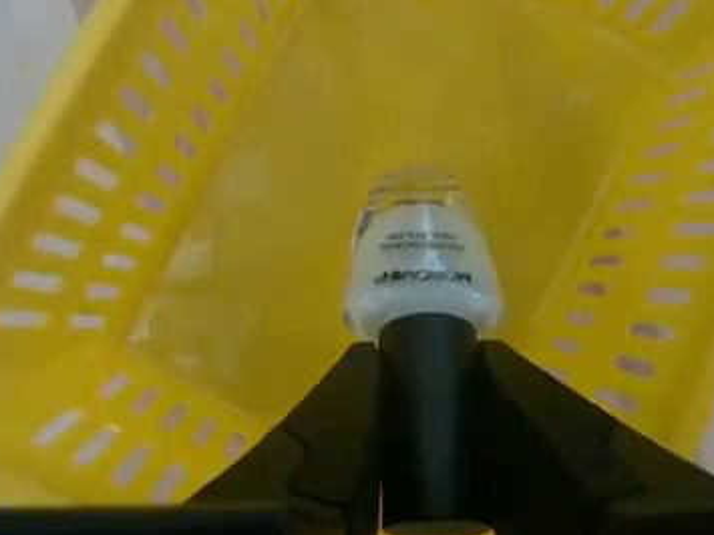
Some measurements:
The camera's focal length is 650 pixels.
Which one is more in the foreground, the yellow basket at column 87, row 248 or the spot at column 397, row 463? It's the spot at column 397, row 463.
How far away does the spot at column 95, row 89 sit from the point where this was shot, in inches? 4.2 in, roughly.
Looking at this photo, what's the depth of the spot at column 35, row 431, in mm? That's 113 mm.
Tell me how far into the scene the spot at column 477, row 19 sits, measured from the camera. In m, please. Roughly 0.161 m.
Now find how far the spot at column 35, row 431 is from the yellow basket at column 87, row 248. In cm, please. approx 3.5 cm
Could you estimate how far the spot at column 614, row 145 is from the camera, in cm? It's roughly 16.2 cm from the lens.
